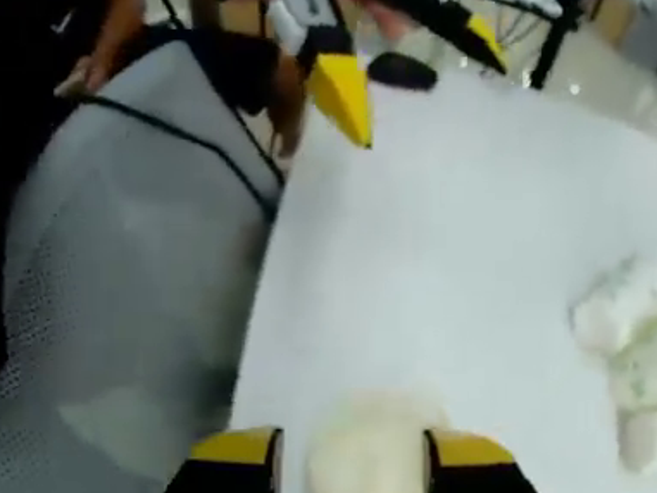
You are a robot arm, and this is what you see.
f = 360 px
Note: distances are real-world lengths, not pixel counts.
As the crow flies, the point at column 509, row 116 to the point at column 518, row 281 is 275mm.
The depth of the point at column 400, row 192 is 347mm.
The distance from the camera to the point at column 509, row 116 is 443mm.
